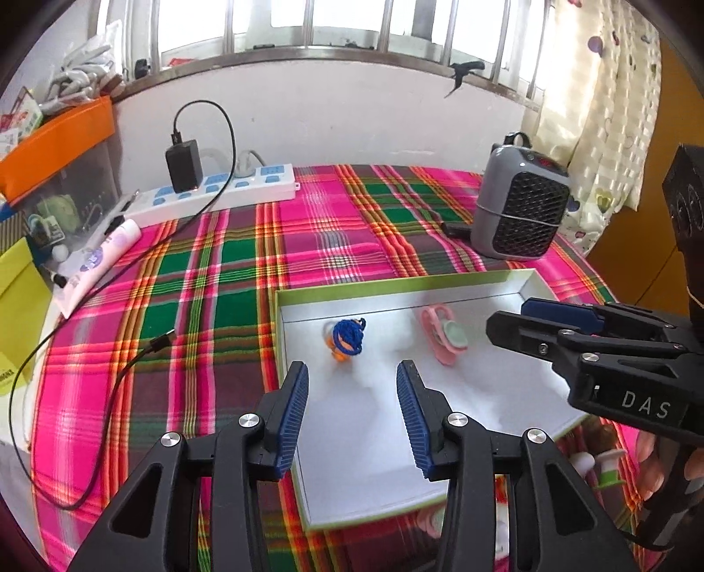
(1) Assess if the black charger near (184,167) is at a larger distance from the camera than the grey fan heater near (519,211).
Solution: yes
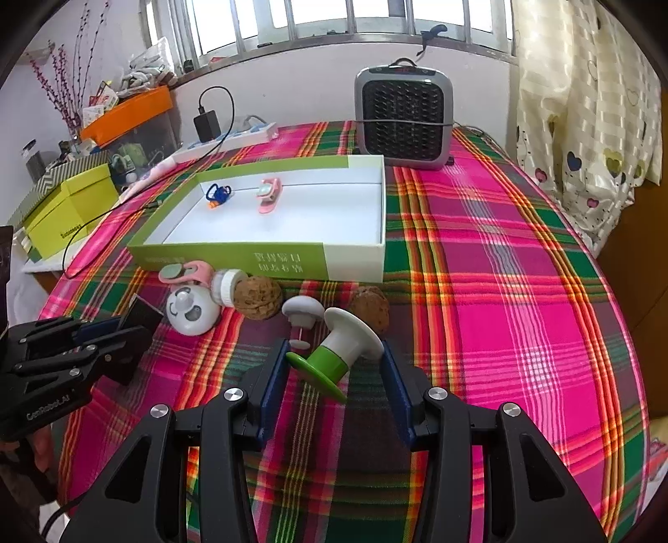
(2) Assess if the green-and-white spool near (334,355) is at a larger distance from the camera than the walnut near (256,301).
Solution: no
